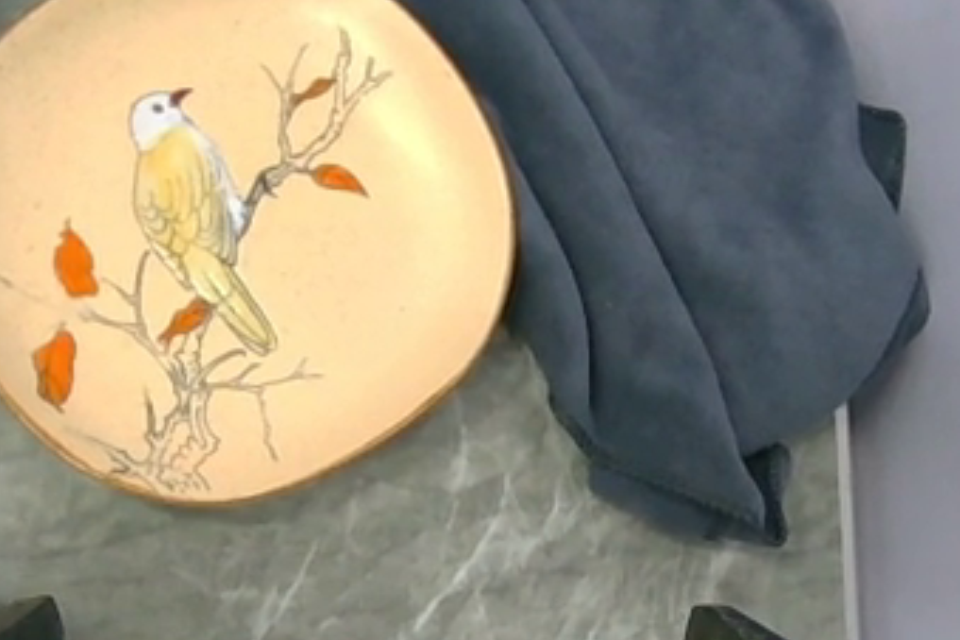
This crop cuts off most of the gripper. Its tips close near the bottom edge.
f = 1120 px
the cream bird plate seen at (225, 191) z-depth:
40.7cm.
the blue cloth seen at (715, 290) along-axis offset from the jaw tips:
24.4cm.
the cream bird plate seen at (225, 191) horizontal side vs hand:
Left.
